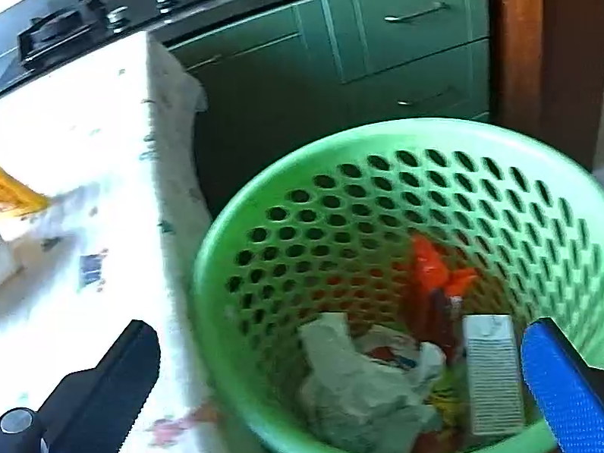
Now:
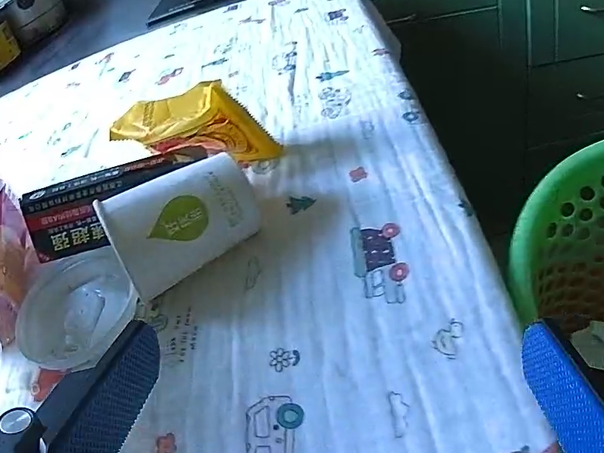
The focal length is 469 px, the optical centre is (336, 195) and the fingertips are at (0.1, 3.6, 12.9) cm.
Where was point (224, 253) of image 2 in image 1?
out of view
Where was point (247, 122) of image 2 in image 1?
[12, 183]
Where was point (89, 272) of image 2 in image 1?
out of view
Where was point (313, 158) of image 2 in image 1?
[68, 204]
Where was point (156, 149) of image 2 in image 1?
out of view
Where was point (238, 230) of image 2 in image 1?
out of view
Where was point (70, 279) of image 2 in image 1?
out of view
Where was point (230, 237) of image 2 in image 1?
out of view
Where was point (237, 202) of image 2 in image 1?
out of view
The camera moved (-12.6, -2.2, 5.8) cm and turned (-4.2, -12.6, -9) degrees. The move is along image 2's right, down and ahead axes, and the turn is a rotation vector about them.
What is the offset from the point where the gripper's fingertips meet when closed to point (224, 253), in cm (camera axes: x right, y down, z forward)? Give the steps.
In image 1: out of view, so can't triangulate
Depth ≈ 26.7 cm
Right of the camera ≈ -6.6 cm
Down from the camera ≈ 3.4 cm
Offset = (right, down, depth) − fingertips = (-6.6, 3.4, 26.7) − (0.1, 3.6, 12.9) = (-6.7, -0.2, 13.8) cm
Between the fingers? no
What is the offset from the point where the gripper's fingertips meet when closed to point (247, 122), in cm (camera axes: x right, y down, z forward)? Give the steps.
In image 1: (12, 183)
Lens distortion: too large to triangulate
Depth ≈ 31.2 cm
Right of the camera ≈ -6.1 cm
Down from the camera ≈ -4.9 cm
Offset = (right, down, depth) − fingertips = (-6.1, -4.9, 31.2) − (0.1, 3.6, 12.9) = (-6.2, -8.5, 18.3) cm
Between the fingers? no
